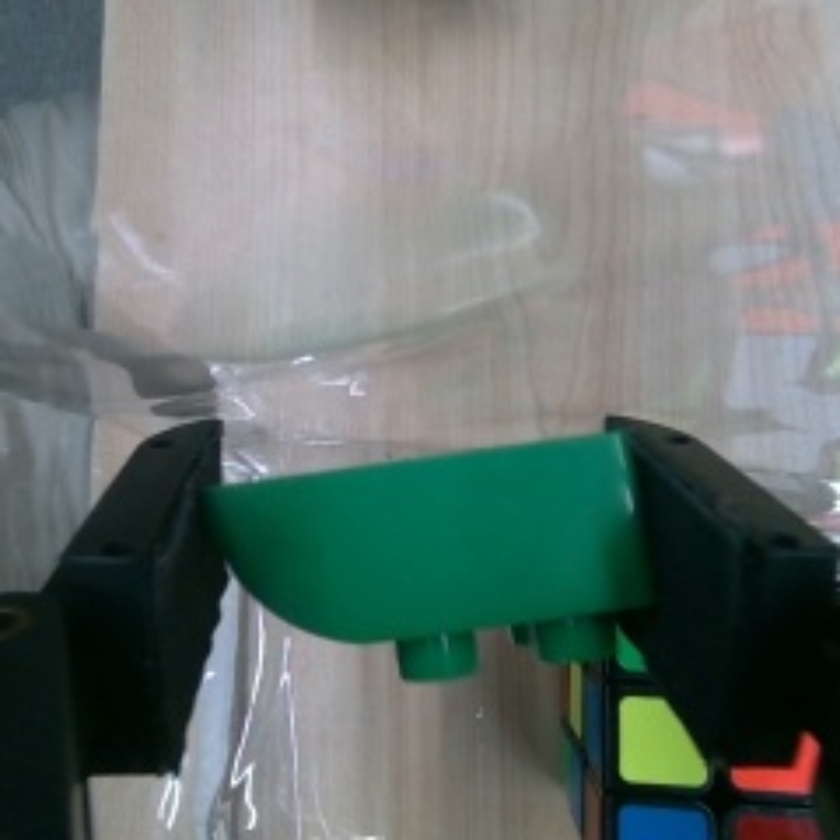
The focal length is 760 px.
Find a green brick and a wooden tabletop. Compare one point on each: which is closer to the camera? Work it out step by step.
Green brick: pixel (428, 540), depth ≈ 8.4 cm
Wooden tabletop: pixel (337, 176), depth ≈ 20.8 cm
Comparison: 8.4 < 20.8
Answer: green brick
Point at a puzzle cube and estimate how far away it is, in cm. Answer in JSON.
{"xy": [652, 754], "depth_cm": 12.9}
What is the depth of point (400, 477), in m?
0.08
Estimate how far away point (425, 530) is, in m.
0.08
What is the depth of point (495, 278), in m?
0.20
